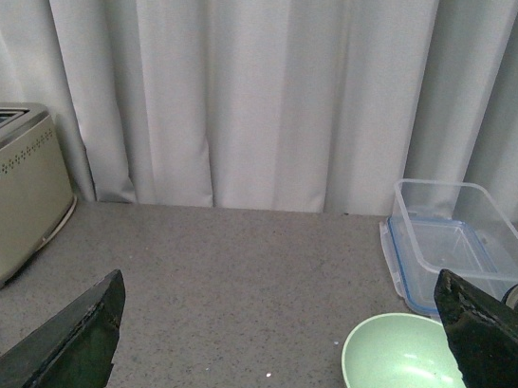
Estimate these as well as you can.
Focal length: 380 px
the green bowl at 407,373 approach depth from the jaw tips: 0.161 m
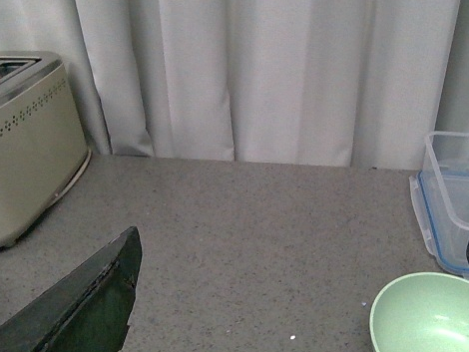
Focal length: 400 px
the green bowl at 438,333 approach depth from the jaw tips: 0.163 m
